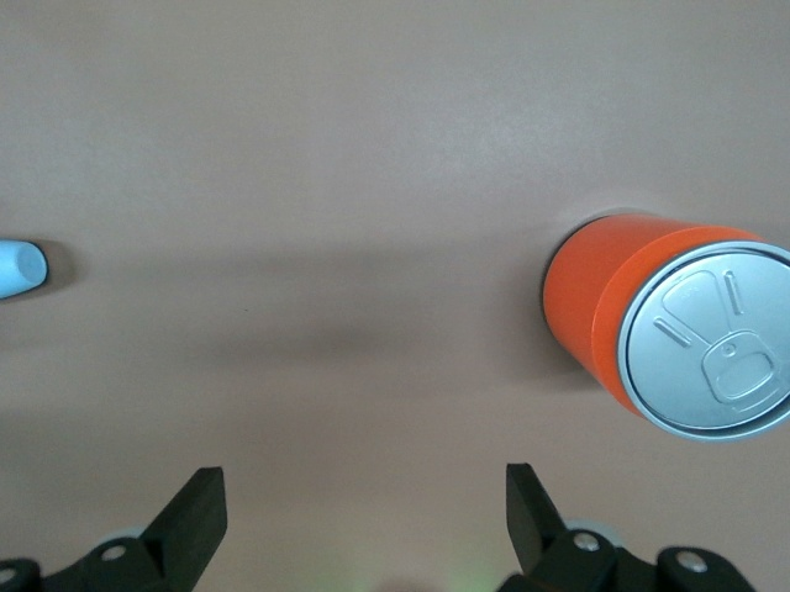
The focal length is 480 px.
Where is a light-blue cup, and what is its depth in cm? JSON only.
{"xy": [22, 264], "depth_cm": 54.6}
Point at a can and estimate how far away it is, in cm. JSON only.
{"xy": [668, 307], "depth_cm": 36.5}
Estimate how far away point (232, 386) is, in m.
0.622
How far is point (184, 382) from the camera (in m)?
0.623
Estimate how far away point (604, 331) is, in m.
0.394
